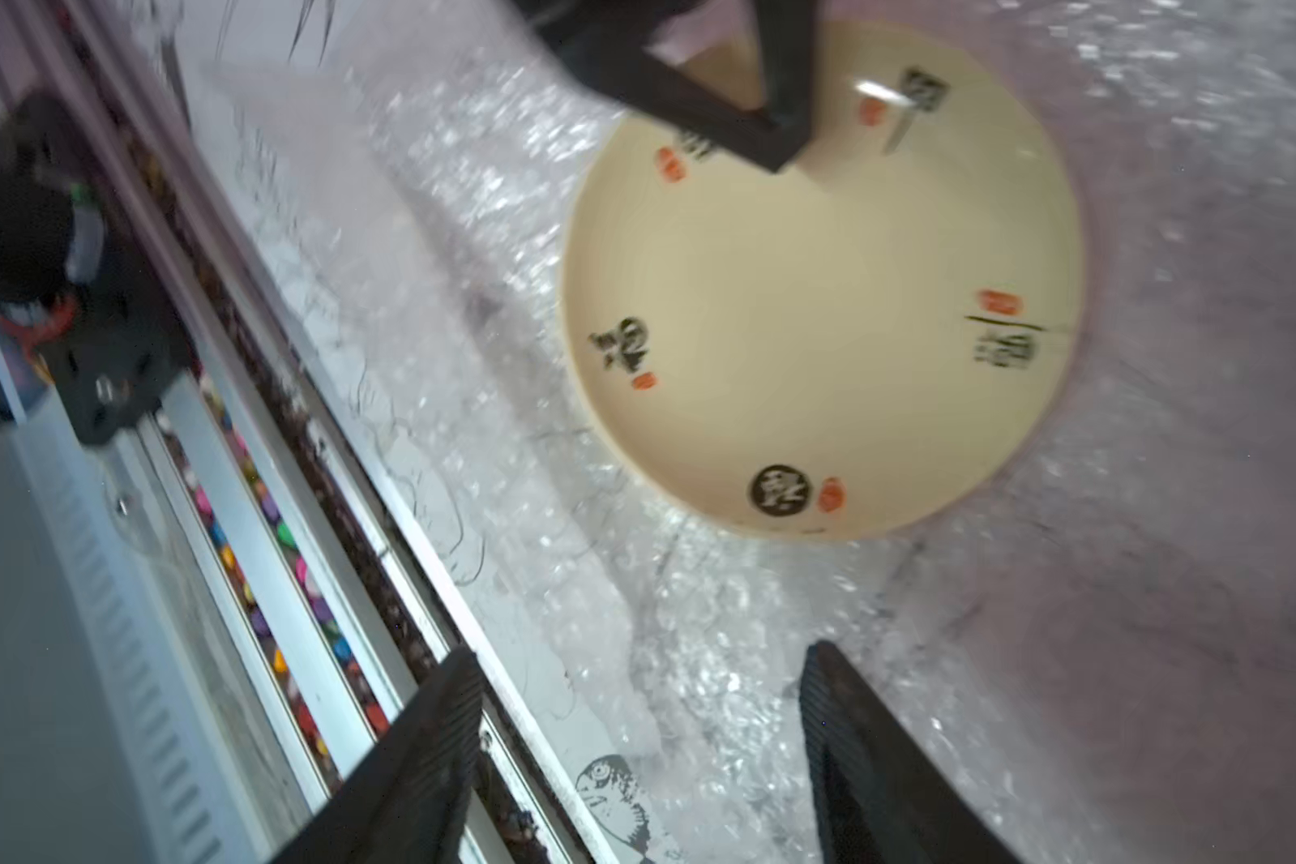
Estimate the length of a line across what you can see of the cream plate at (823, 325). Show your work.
Real span ≈ 15.4 cm
Edges: (588, 404), (1068, 181)
Apparent span = sqrt((1068 - 588)^2 + (404 - 181)^2) = 529 px
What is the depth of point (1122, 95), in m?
0.16
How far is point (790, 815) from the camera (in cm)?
16.9
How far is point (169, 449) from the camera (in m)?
0.26
